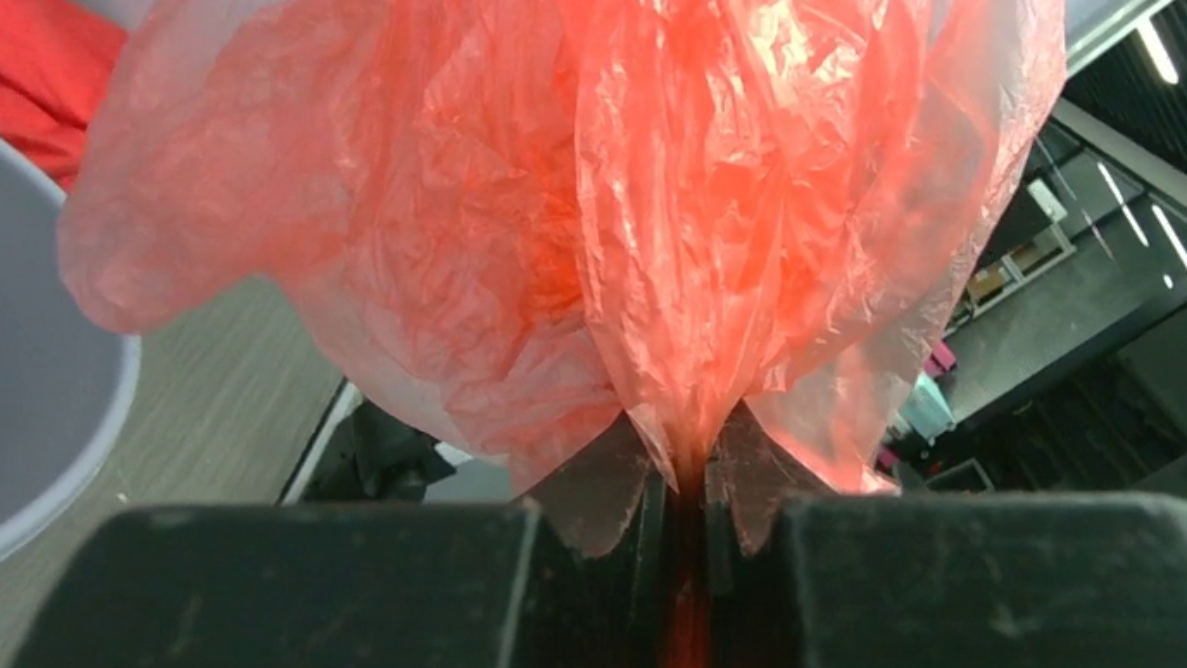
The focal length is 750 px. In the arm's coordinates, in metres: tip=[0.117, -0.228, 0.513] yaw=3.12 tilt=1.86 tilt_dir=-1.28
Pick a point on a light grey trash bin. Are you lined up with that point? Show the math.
Light grey trash bin: pixel (50, 368)
Going straight down, the gripper lands at: (686, 371)
Error right in the image ≈ -0.128 m
Error up in the image ≈ 0.154 m
Image right, in the arm's axes = (cos(yaw), sin(yaw)) = (cos(3.12), sin(3.12)) = (-1.000, 0.022)
Image up, in the arm's axes = (-sin(yaw), cos(yaw)) = (-0.022, -1.000)
Move = error right × image right + error up × image up = -0.128 × (-1.000, 0.022) + 0.154 × (-0.022, -1.000) = (0.125, -0.157) m
Target = tip + move = (0.117, -0.228) + (0.125, -0.157) = (0.242, -0.385) m
Distance to move = √(0.125² + (-0.157)²) = 0.201 m
Lined up (within 0.02 m)? 0.201 ≥ 0.02, so no
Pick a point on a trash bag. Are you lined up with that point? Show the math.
Trash bag: pixel (594, 114)
Going straight down, the gripper lands at: (686, 371)
Error right in the image ≈ -0.049 m
Error up in the image ≈ -0.014 m (as if seen from straight overhead; perspective puts the point's pixel above the landing spot)
Image right, in the arm's axes = (cos(yaw), sin(yaw)) = (cos(3.12), sin(3.12)) = (-1.000, 0.022)
Image up, in the arm's axes = (-sin(yaw), cos(yaw)) = (-0.022, -1.000)
Move = error right × image right + error up × image up = -0.049 × (-1.000, 0.022) + (-0.014) × (-0.022, -1.000) = (0.049, 0.013) m
Target = tip + move = (0.117, -0.228) + (0.049, 0.013) = (0.166, -0.215) m
Distance to move = √(0.049² + 0.013²) = 0.051 m
Lined up (within 0.02 m)? 0.051 ≥ 0.02, so no
